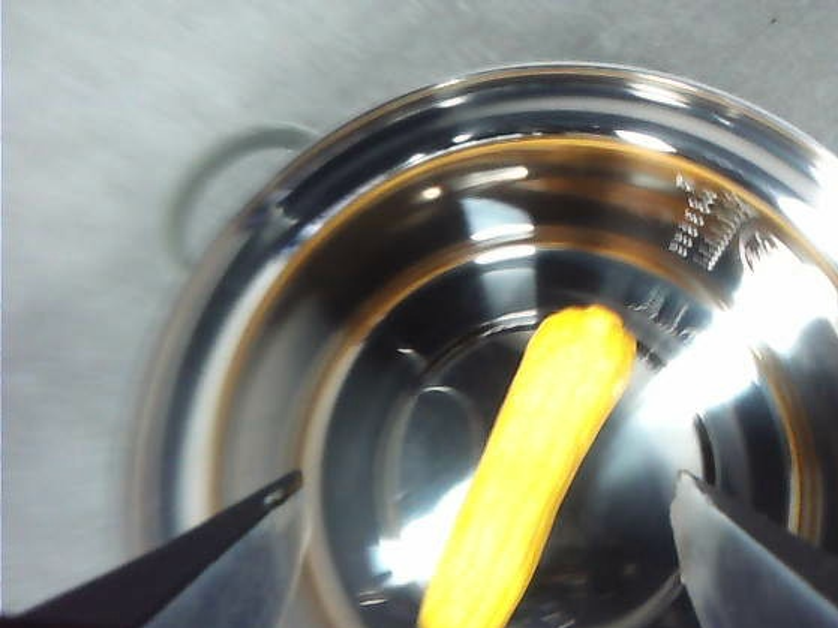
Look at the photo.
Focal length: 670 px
The side of the gripper that the yellow corn is on is the right.
The estimated depth of the steamer from the camera is 19.7cm.
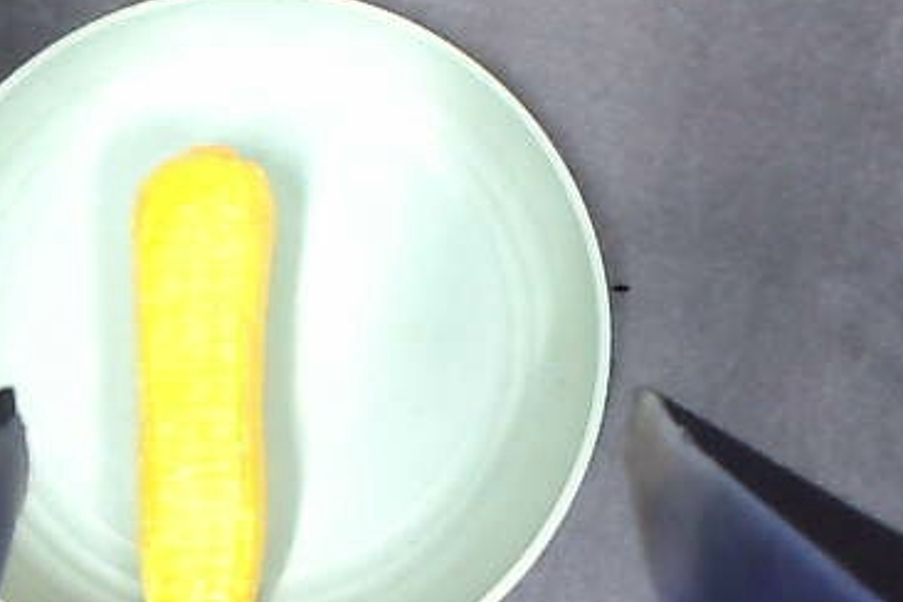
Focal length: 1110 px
The side of the gripper that the plate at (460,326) is on is the right.
The estimated depth of the plate from the camera is 33.1cm.
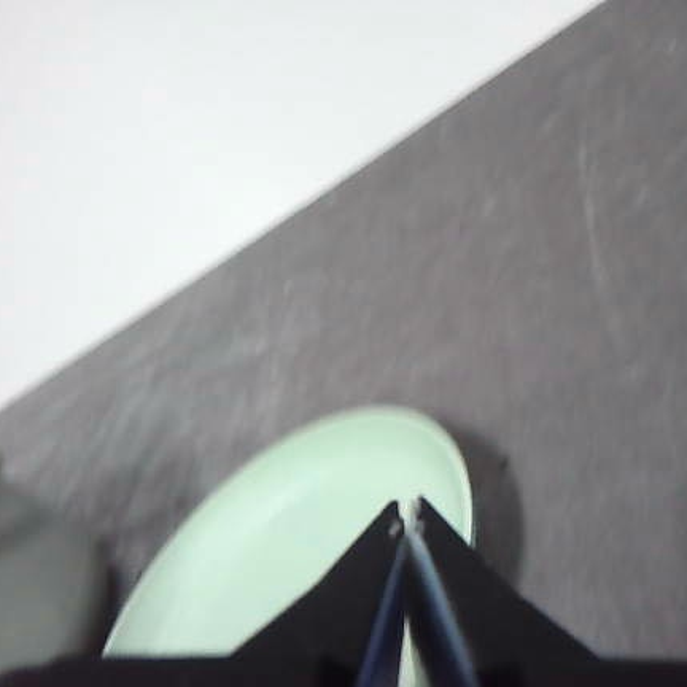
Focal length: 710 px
The side of the gripper that the plate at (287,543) is on is the left.
The estimated depth of the plate from the camera is 35.5cm.
